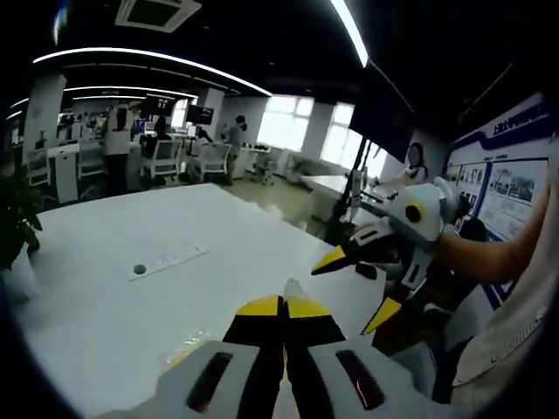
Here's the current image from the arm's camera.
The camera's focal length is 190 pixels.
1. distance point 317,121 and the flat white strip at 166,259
I'd say 5.13 m.
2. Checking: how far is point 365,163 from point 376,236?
approx 1.77 m
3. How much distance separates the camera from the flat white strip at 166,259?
The flat white strip at 166,259 sits about 0.46 m away.
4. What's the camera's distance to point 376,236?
I'd say 0.22 m.
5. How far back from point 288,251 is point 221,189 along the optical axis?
Point 221,189 is farther by 0.45 m.
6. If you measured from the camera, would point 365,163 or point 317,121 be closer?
Point 365,163, it seems.
